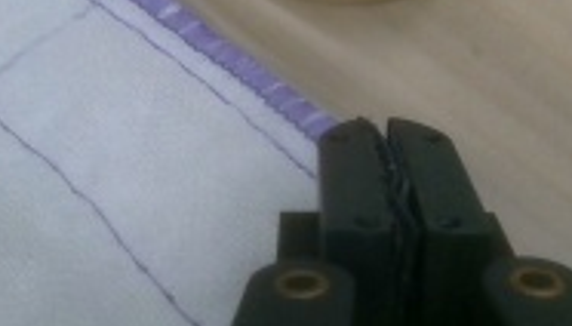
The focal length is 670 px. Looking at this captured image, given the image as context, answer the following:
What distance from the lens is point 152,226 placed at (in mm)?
130

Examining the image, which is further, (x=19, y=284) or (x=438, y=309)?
(x=19, y=284)

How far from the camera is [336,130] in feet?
0.33

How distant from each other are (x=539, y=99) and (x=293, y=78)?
0.171 feet

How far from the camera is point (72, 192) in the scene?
13.3 centimetres

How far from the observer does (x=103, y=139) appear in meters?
0.14

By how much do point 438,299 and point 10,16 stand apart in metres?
0.11

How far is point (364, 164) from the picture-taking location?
0.09 m

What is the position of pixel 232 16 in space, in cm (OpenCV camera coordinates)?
(-1.2, -3.2, 14.5)

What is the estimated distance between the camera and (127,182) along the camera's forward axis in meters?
0.13

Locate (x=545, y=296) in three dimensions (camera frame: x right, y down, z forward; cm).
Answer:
(2.6, 1.3, 6.7)

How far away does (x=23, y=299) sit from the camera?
0.414ft

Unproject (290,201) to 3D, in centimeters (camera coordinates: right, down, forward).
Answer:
(0.1, 0.7, 13.2)

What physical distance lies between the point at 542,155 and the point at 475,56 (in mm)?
25

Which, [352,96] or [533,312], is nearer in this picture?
[533,312]

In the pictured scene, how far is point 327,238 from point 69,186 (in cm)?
7.4

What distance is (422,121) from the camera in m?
0.14

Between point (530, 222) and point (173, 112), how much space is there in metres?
0.07

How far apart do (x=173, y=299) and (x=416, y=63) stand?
0.07 meters

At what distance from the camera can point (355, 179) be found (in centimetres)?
8.6
